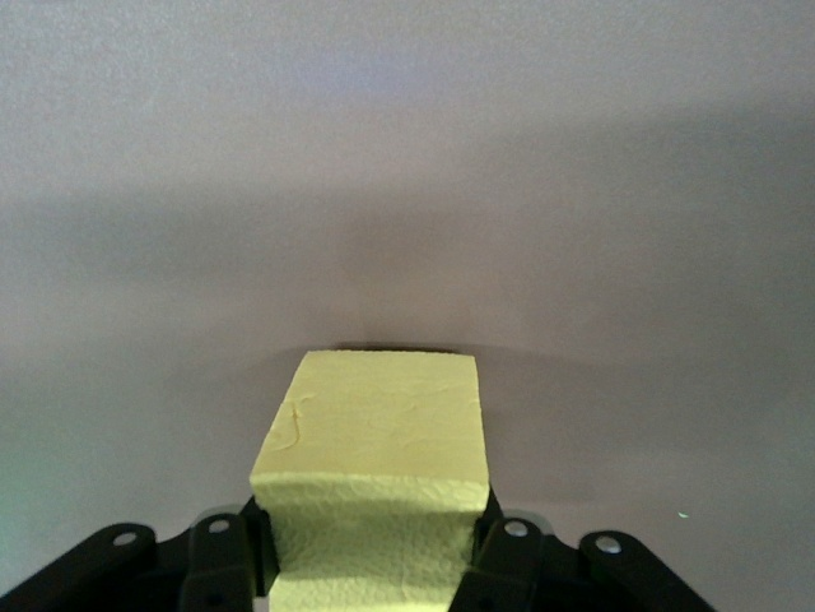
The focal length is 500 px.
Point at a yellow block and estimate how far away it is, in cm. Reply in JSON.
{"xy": [369, 478], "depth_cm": 11.3}
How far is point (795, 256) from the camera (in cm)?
15.9
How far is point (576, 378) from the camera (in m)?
0.181
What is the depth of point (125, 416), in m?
0.199
